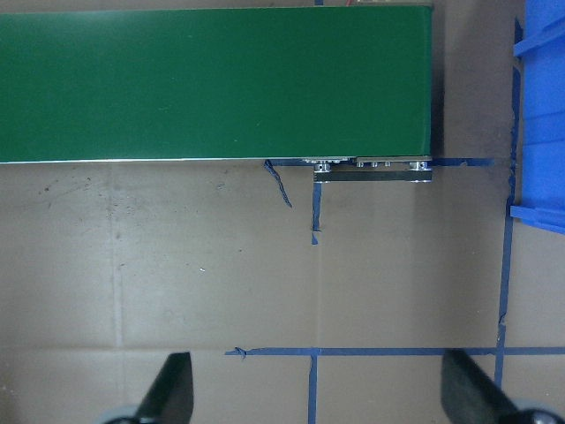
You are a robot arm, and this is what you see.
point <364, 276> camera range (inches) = 20.2
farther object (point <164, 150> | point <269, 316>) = point <269, 316>
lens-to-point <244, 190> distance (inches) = 19.8
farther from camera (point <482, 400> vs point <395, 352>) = point <395, 352>
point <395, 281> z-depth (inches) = 20.2
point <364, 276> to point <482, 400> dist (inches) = 15.9
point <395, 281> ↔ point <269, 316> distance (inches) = 6.5
